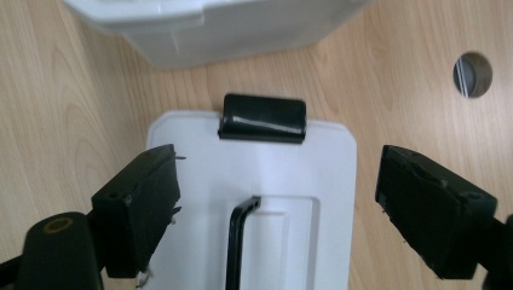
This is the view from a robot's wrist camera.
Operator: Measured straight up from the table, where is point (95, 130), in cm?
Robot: Its height is 0.0 cm.
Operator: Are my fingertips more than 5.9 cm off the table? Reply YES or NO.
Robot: YES
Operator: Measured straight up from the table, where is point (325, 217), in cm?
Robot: It's 2.7 cm up.
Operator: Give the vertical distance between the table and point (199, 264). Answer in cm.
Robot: It's 2.7 cm up.
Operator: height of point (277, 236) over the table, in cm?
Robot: It's 2.5 cm up.
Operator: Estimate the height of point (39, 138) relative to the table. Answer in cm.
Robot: It's 0.0 cm up.
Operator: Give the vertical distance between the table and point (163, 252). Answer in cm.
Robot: Its height is 2.7 cm.
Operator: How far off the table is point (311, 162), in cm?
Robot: Its height is 2.7 cm.
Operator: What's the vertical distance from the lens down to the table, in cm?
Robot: It's 23.6 cm up.
